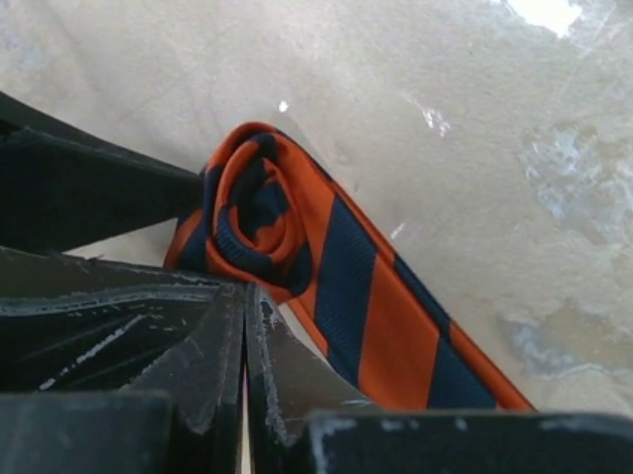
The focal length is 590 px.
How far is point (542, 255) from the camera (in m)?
0.17
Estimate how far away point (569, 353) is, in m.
0.17
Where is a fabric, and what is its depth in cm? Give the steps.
Position in the image: (276, 225)
Edge pixels: (204, 186), (515, 387)
Apparent size = √((515 − 204)² + (387 − 186)²) = 370 px
True size ≈ 11.3 cm
Depth = focal length × true size / apparent size = 590 × 11.3 / 370 = 18.0 cm
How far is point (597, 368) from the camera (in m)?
0.17
